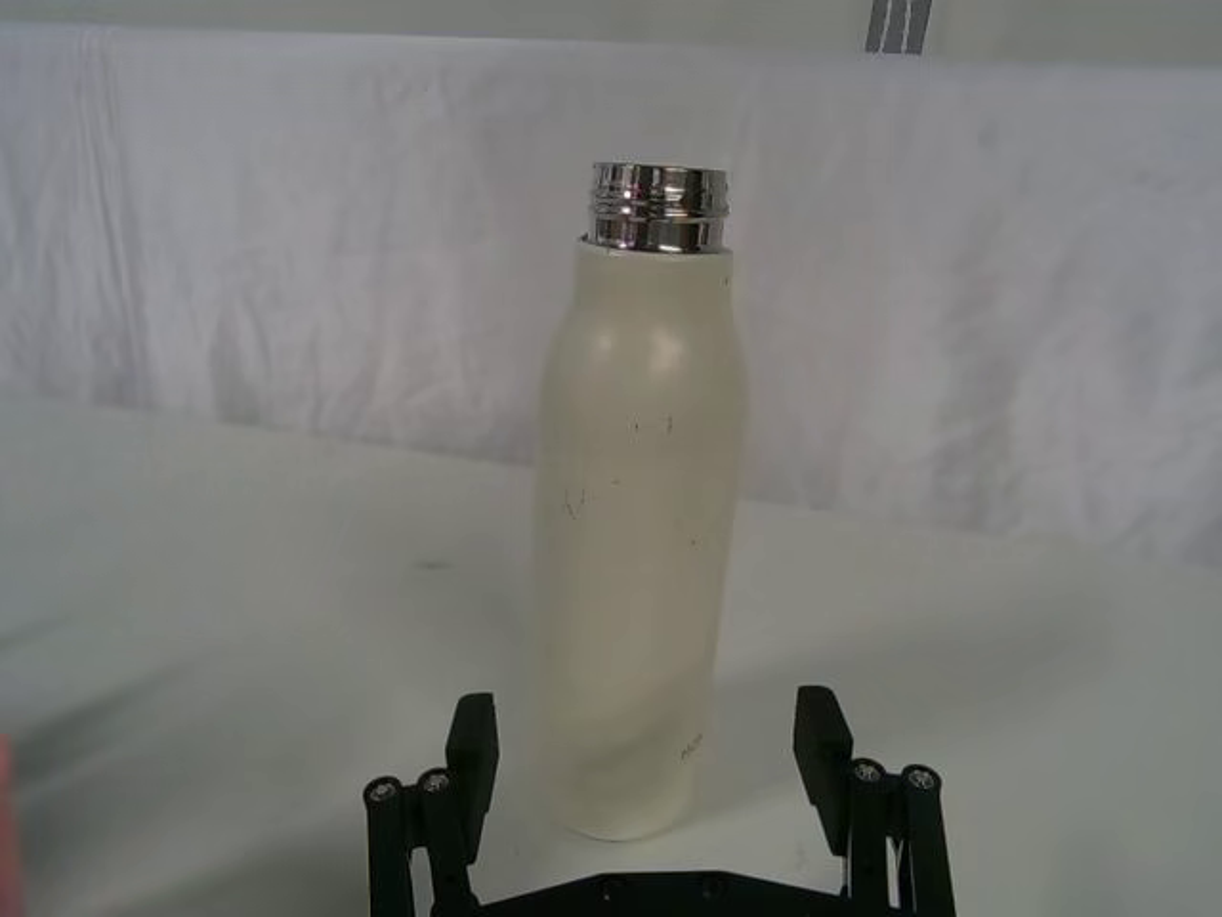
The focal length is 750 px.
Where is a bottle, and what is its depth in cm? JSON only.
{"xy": [642, 400], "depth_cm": 20.2}
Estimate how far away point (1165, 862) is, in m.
0.276
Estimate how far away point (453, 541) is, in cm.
48.9
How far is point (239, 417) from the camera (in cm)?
69.3
